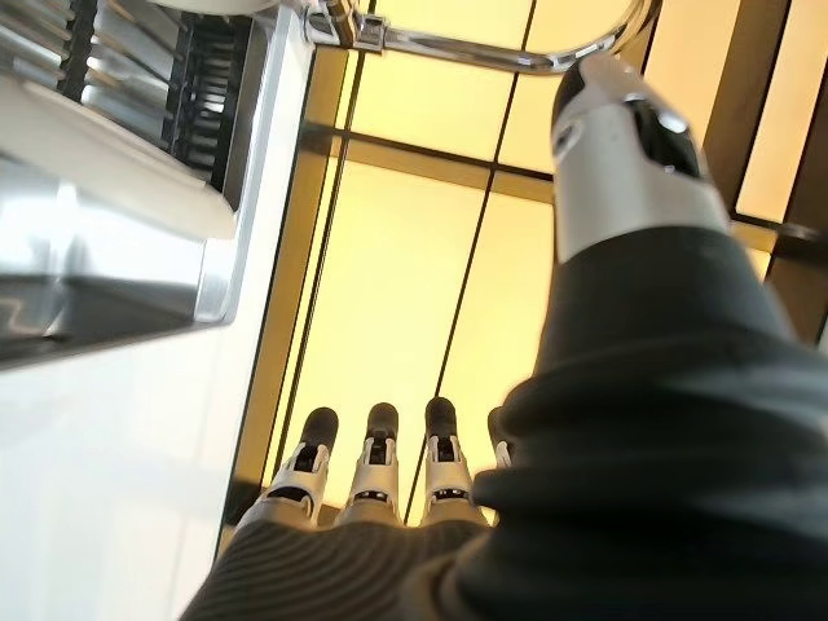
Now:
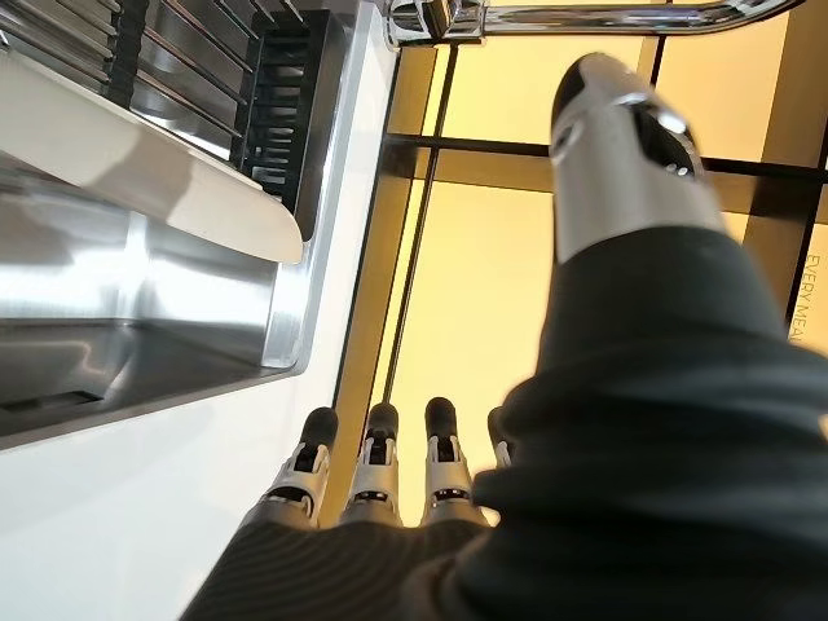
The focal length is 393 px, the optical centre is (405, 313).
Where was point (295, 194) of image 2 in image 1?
[223, 174]
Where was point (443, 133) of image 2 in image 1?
[352, 127]
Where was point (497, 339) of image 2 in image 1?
[393, 299]
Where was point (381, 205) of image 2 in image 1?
[300, 176]
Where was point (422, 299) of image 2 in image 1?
[334, 264]
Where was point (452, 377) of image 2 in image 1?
[357, 328]
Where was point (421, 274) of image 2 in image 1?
[336, 242]
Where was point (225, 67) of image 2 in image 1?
[158, 57]
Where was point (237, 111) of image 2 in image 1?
[168, 95]
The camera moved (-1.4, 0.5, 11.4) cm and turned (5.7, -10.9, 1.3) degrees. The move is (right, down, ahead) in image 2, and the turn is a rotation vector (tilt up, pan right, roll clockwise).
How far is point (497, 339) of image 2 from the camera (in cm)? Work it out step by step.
Match in image 1: (393, 299)
Lens distortion: small
With the camera's turn undone = (393, 299) rotated by (-5.7, 10.9, -1.3) degrees = (469, 338)
Shift in x = 469 − 497 = -28 px
Pixels from centre = 469 − 405 = 64 px
Depth = (focal length × move right − pixels from centre × move ahead) / shift = (393 × (-1.4) − 64 × 11.4) / (-28) = (-550.2 − 729.6) / (-28) = -1279.8 / (-28) = 45.7 cm
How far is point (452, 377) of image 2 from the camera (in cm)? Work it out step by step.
Match in image 1: (357, 328)
Lens distortion: small
With the camera's turn undone = (357, 328) rotated by (-5.7, 10.9, -1.3) degrees = (433, 368)
Shift in x = 433 − 452 = -19 px
Pixels from centre = 433 − 405 = 28 px
Depth = (focal length × move right − pixels from centre × move ahead) / shift = (393 × (-1.4) − 28 × 11.4) / (-19) = (-550.2 − 319.2) / (-19) = -869.4 / (-19) = 45.8 cm
